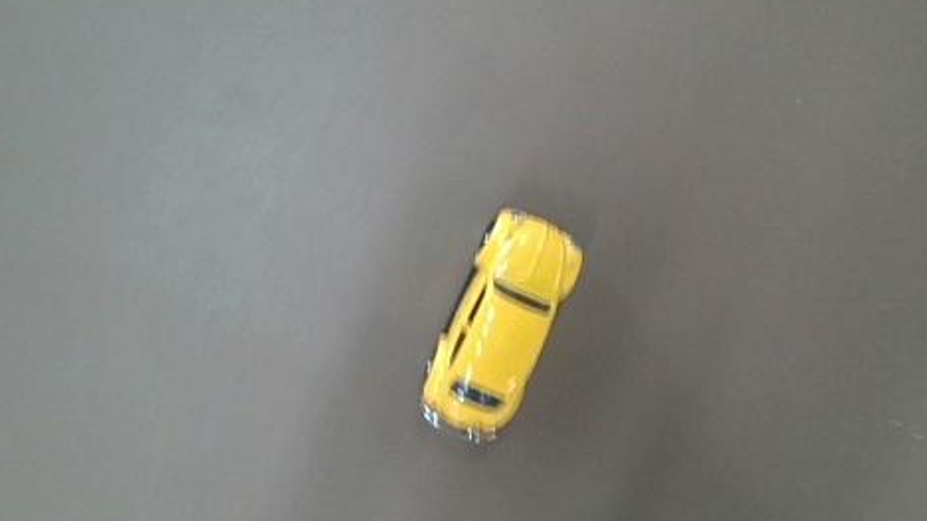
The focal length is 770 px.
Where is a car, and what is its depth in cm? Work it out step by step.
Pixel: (504, 323)
Endpoints: (454, 426), (547, 222)
Apparent span = √((547 − 454)² + (426 − 222)²) = 224 px
Real span ≈ 10.6 cm
Depth = focal length × real span ÷ apparent span = 770 × 10.6 ÷ 224 = 36.4 cm
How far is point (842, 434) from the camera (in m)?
0.412
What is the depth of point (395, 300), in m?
0.377
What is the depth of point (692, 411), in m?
0.400
